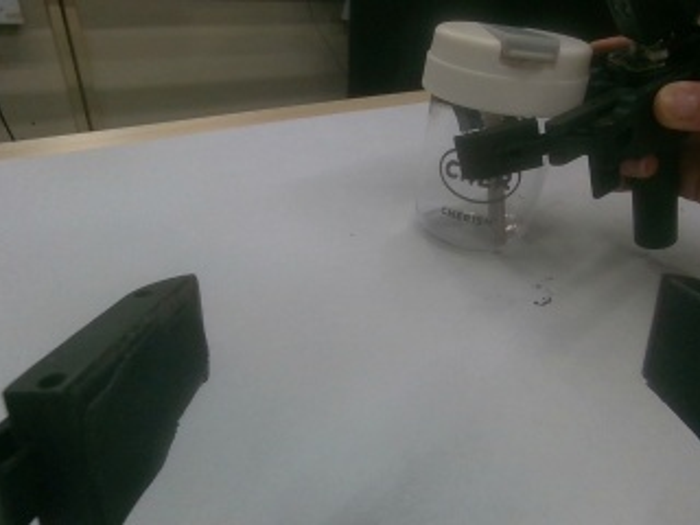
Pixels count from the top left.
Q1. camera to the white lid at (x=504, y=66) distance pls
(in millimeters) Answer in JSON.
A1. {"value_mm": 206}

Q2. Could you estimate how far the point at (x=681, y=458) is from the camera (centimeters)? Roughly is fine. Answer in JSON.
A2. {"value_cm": 17}

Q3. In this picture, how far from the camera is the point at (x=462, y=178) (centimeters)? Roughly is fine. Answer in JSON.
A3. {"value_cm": 25}

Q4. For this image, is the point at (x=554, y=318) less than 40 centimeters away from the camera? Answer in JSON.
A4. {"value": true}

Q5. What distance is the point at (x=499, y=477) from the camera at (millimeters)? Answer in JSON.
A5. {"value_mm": 158}

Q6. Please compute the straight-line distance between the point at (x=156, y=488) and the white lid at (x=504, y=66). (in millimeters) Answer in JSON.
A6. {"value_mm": 210}

